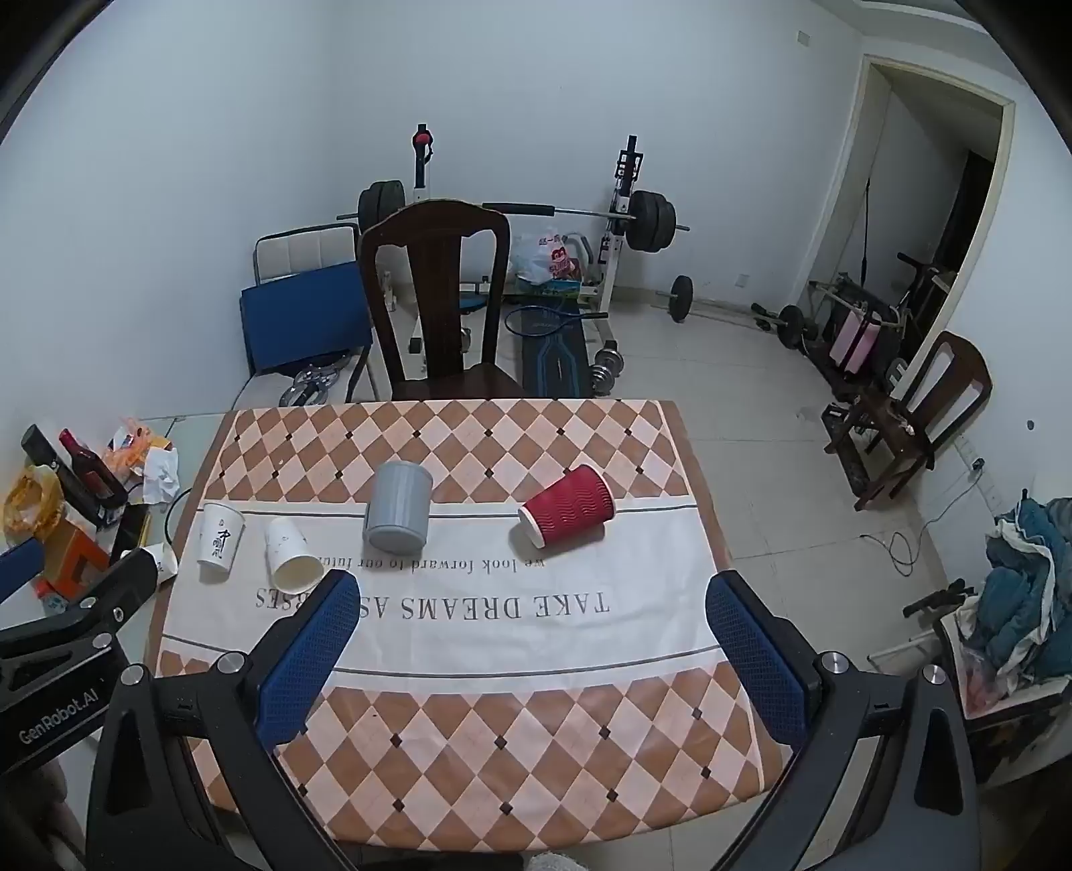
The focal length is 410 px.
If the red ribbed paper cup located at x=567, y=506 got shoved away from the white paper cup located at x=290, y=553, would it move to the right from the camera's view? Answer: yes
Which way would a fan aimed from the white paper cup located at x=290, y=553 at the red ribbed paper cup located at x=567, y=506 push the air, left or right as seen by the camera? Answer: right
